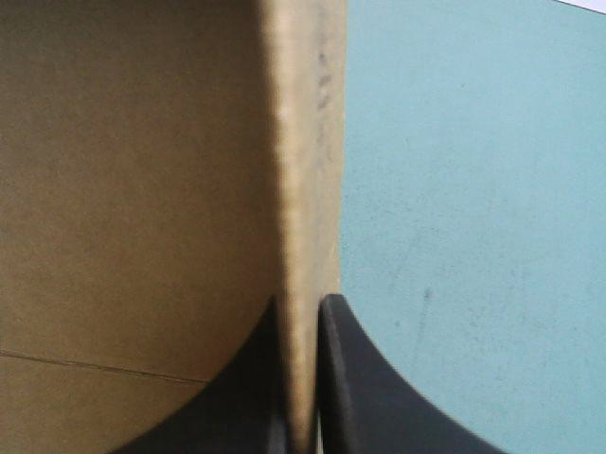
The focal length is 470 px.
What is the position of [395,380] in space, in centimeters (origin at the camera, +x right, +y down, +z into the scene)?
(1.6, 3.0, 8.0)

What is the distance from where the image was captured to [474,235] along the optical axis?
428mm

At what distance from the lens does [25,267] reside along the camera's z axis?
0.191m

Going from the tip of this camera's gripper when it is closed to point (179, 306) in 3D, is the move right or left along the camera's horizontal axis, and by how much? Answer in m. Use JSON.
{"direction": "left", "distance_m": 0.051}

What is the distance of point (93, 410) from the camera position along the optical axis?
0.681 ft

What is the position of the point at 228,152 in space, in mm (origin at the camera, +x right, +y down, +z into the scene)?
(-27, -19, 173)

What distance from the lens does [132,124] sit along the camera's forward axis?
0.171m

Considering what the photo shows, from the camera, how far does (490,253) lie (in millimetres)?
424

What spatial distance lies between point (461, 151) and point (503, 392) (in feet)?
0.711

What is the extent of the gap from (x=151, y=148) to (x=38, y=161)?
44 mm

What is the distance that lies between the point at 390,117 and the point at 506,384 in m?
0.256

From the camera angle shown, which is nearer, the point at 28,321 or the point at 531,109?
the point at 28,321

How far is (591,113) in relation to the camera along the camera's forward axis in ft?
1.602

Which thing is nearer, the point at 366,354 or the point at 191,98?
the point at 366,354

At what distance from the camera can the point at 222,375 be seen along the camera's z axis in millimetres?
81

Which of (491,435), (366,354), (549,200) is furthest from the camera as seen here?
(549,200)

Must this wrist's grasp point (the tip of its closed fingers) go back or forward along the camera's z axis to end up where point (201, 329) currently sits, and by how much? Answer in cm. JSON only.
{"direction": "forward", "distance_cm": 7.1}

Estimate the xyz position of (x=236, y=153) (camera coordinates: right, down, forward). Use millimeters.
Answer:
(-24, -19, 173)

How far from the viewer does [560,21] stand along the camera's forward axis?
1.717 feet

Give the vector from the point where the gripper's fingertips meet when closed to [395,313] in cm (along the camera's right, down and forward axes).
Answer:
(7.8, 6.0, 27.4)

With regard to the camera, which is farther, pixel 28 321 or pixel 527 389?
pixel 527 389

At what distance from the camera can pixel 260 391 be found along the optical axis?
76mm

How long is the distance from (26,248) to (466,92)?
1.382 feet

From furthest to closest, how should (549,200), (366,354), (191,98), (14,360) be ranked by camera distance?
(549,200) → (14,360) → (191,98) → (366,354)

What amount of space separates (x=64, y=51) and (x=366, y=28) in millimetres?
378

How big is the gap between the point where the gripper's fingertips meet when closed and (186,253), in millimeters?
79

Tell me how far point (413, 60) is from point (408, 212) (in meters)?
0.166
